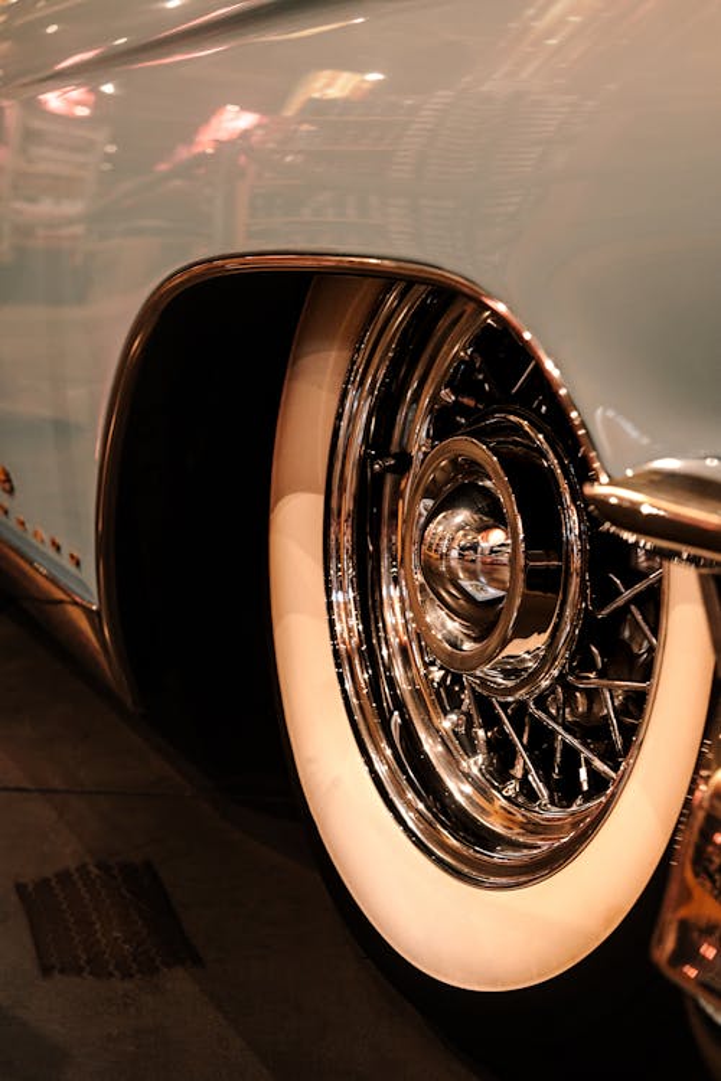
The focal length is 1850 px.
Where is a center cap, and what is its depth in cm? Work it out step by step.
Pixel: (493, 555)
Endpoints: (485, 423), (502, 694)
Span in the image = √((502 - 485)² + (694 - 423)²) = 272 px
Real span ≈ 18.0 cm
Depth = focal length × real span / span in the image = 1850 × 18.0 / 272 = 122.4 cm
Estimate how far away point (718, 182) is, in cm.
89.1
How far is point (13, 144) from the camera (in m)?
1.38
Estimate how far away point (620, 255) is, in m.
0.92
